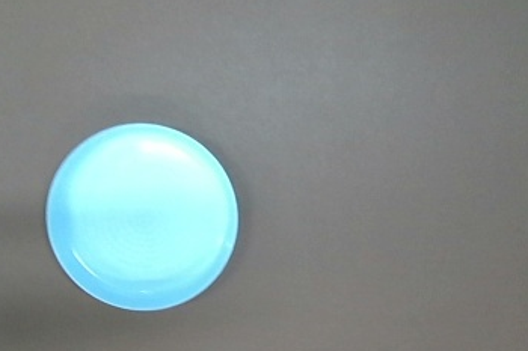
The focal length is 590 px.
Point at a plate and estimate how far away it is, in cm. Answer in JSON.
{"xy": [142, 214], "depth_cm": 58.9}
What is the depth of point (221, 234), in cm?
60.0
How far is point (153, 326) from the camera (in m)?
0.613
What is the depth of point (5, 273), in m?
0.585
